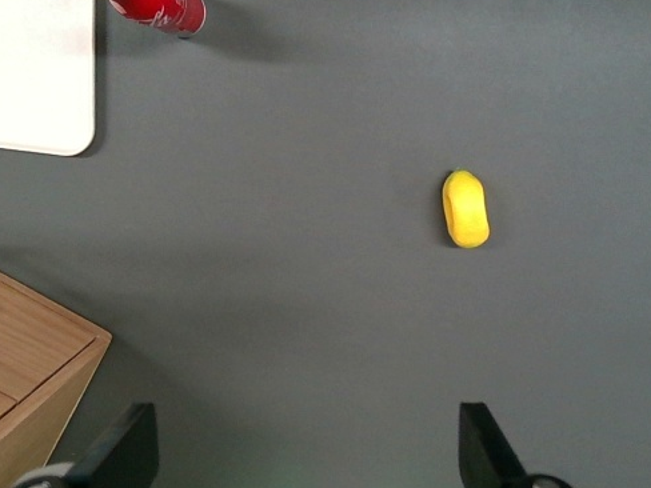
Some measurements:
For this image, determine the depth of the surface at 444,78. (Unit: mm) 545 mm.
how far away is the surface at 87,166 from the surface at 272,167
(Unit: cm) 21.3 cm.
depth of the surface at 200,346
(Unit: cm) 64.1 cm.
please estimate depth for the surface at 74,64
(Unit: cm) 55.9 cm.
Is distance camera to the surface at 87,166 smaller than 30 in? Yes.
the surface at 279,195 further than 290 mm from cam Yes.
